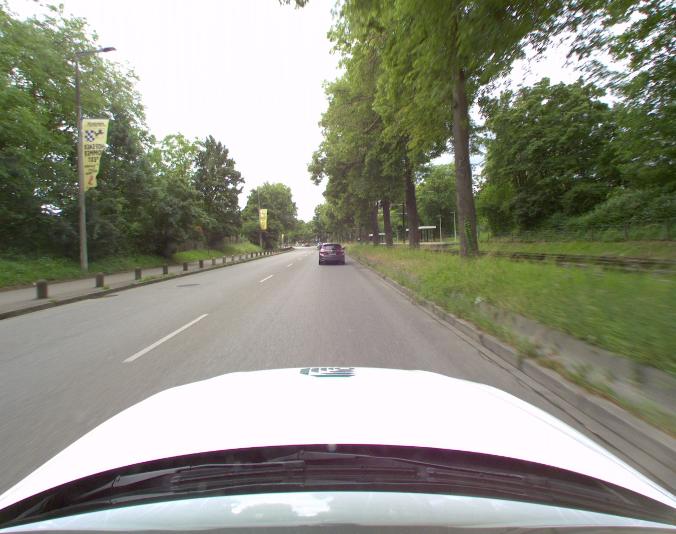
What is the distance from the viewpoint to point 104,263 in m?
17.8

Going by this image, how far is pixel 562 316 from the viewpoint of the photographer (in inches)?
164

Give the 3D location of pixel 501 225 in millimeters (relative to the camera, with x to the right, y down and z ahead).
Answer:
(18127, -4655, 38151)

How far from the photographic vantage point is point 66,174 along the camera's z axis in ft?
50.6

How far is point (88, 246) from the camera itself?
674 inches

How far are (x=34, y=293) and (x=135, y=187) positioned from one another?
32.5 ft

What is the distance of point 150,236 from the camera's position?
2453cm

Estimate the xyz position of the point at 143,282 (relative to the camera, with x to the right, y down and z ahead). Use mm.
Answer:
(-8182, 644, 13796)

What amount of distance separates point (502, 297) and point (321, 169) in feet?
46.9

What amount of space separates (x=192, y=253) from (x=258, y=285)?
74.1 ft

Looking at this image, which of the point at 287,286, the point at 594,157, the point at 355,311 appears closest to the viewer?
the point at 355,311

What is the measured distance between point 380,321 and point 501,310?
2108mm

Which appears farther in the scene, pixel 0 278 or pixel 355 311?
pixel 0 278

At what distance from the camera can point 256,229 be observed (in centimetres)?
5878

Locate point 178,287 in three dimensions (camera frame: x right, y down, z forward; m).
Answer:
(-5.91, 0.76, 12.22)

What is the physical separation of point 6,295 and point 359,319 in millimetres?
11740

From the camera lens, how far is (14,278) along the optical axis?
40.3ft

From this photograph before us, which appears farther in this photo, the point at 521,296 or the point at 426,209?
the point at 426,209

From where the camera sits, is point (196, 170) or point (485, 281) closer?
point (485, 281)

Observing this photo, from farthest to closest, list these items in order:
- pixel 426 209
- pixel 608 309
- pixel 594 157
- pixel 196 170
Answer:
1. pixel 426 209
2. pixel 196 170
3. pixel 594 157
4. pixel 608 309

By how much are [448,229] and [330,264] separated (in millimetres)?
47226

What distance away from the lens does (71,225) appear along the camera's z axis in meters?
16.7

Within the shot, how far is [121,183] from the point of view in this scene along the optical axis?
63.0 ft
